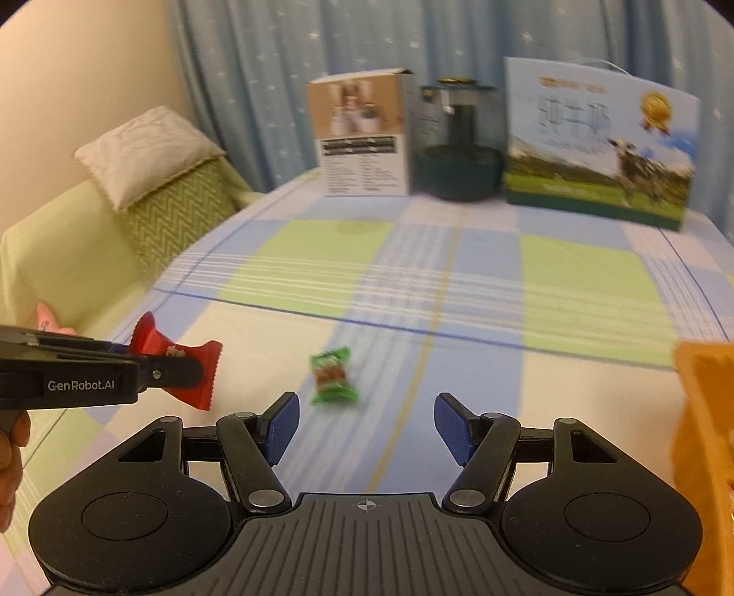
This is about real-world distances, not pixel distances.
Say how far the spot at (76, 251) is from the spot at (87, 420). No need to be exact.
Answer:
roughly 96 centimetres
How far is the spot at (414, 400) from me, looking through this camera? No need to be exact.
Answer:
roughly 21 centimetres
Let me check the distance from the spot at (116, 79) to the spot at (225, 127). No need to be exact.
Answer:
roughly 57 centimetres
